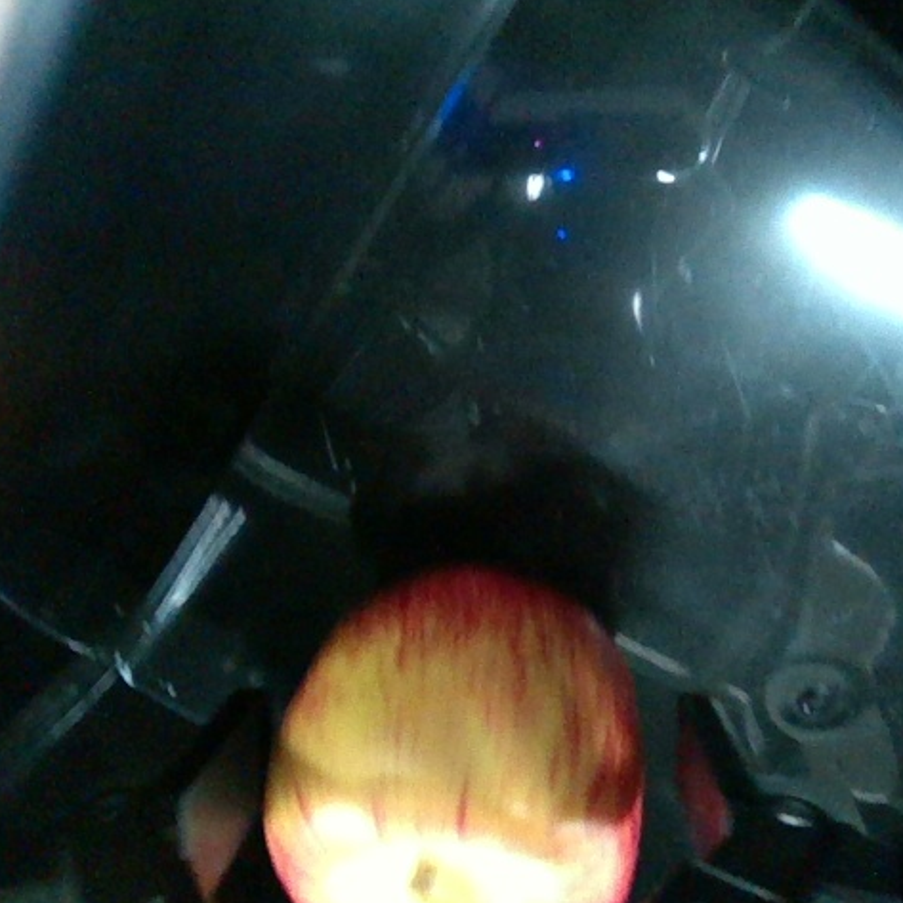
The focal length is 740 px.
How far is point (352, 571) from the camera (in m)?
0.180
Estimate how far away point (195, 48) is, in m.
0.134
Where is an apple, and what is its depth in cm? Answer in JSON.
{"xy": [461, 764], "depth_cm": 11.2}
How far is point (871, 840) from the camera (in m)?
0.109
